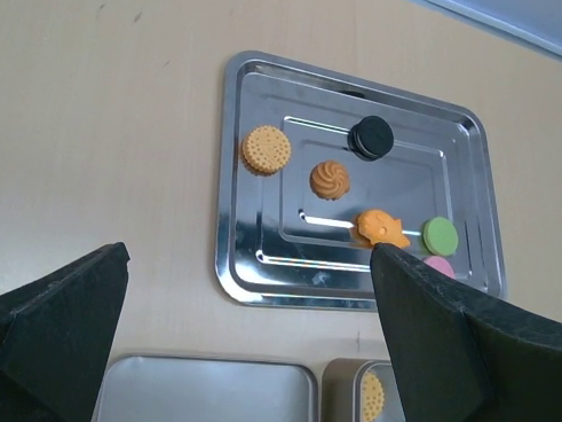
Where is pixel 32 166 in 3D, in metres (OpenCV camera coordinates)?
(-0.201, -0.036, 0.354)

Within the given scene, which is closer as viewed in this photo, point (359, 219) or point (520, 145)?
point (359, 219)

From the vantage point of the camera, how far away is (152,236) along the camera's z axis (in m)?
0.380

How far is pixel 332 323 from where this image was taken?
1.412ft

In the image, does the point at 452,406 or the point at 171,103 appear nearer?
the point at 452,406

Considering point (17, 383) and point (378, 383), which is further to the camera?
point (378, 383)

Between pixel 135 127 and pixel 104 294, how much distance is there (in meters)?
0.300

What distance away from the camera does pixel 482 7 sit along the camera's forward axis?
664 mm

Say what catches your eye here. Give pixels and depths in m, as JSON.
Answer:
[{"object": "tray", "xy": [240, 265], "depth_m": 0.406}]

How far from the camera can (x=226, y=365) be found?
378 millimetres

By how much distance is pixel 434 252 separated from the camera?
501mm

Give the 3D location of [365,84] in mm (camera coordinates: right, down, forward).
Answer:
(97, -146, 515)

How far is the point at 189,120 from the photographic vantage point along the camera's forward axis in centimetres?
42.3

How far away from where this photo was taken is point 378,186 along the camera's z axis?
1.636 ft

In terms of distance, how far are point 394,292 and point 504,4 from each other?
69.2cm

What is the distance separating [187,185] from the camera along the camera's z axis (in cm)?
40.5

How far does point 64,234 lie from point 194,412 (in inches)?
6.92

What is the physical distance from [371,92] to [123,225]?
317 millimetres
